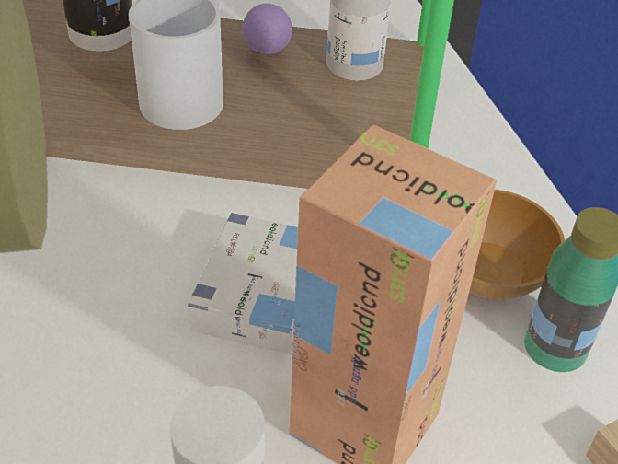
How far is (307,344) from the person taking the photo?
1.598 ft

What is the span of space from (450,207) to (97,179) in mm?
373

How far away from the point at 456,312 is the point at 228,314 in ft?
0.54

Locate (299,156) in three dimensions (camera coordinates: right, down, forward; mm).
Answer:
(-7, -58, 711)

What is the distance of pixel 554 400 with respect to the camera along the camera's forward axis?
1.917 feet

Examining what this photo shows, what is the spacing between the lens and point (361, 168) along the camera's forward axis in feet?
1.42

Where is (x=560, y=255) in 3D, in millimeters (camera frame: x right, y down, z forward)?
(151, 14, 550)

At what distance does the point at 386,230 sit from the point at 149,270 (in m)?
0.29

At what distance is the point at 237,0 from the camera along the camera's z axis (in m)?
0.89

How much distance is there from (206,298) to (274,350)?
0.06 m

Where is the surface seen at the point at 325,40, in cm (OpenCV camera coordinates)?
(1.4, -17.1, 82.3)

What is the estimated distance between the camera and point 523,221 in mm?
666

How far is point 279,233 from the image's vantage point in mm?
638

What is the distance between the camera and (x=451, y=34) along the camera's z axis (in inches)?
92.02

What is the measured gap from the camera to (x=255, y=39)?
778mm

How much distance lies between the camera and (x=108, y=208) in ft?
2.26

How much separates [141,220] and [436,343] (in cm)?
28.8
